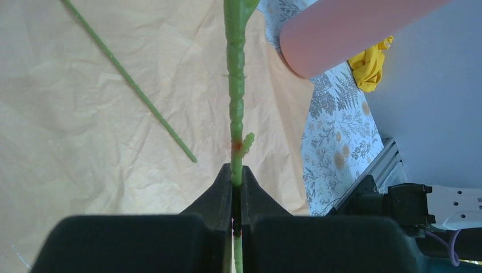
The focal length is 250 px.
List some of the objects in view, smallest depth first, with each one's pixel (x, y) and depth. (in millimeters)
- brown paper sheet: [75, 139]; 238 mm
- pink cylindrical vase: [327, 33]; 398 mm
- yellow cloth: [366, 65]; 604 mm

